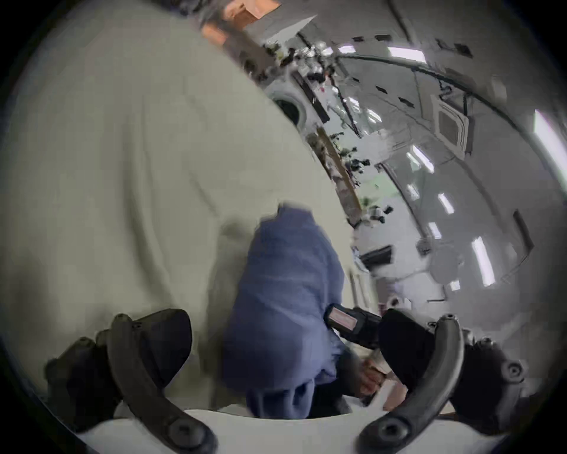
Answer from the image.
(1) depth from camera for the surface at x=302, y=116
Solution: Roughly 1.24 m.
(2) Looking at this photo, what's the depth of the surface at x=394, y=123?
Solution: 5.19 m.
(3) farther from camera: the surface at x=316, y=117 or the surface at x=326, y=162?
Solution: The surface at x=326, y=162 is the more distant one.
